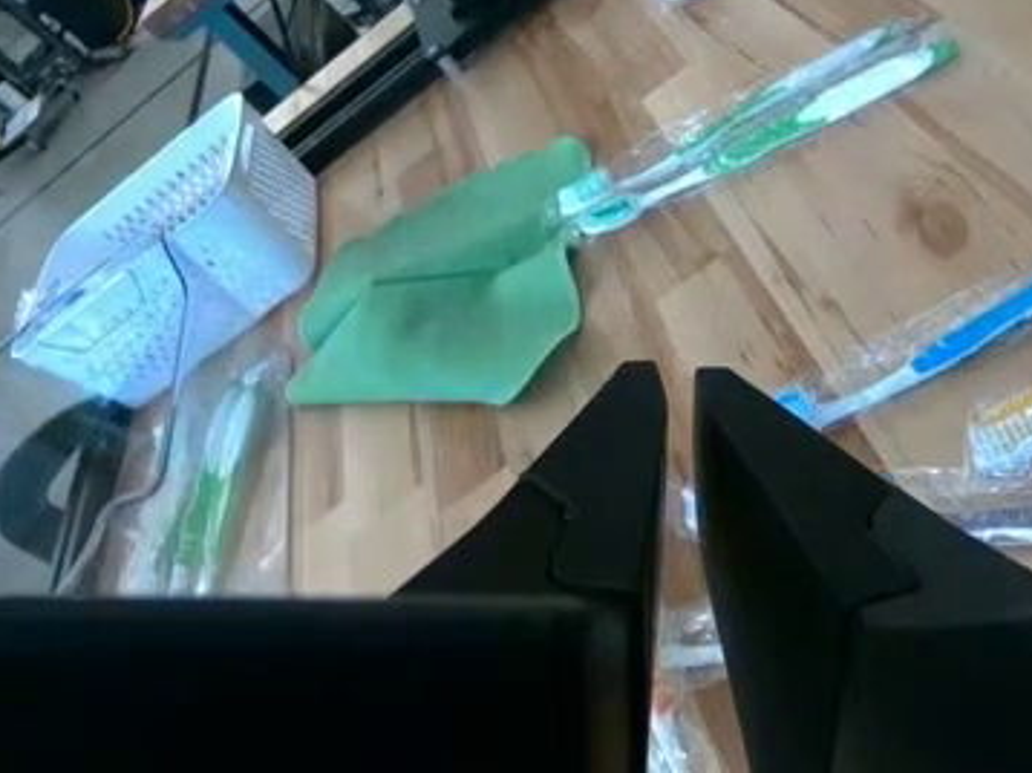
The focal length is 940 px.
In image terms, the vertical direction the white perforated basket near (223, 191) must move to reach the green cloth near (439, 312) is down.
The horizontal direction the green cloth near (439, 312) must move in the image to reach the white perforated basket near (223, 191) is left.
